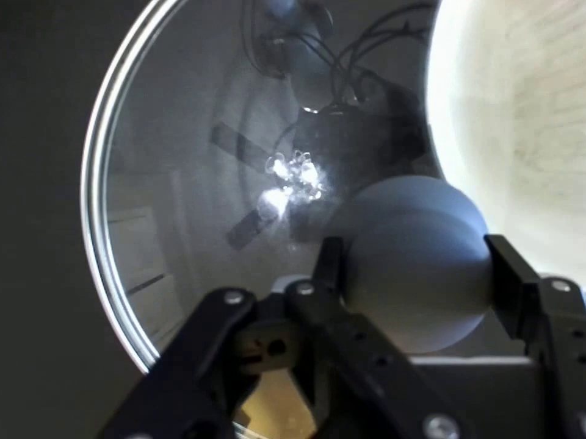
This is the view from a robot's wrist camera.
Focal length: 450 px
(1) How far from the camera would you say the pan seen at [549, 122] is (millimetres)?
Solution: 225
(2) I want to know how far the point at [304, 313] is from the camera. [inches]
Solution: 4.5
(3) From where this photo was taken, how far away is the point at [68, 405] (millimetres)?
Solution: 408
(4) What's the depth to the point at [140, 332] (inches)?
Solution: 8.7
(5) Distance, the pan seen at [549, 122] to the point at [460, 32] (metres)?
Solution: 0.066
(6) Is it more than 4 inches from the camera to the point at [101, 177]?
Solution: Yes
